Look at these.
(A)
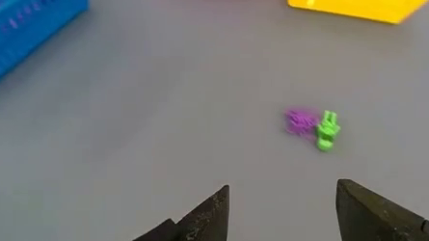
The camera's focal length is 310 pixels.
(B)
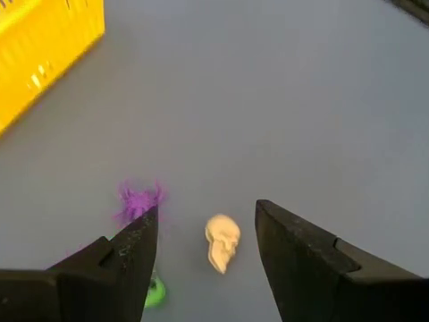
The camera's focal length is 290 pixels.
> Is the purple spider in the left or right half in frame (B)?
left
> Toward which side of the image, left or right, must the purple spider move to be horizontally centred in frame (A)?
left
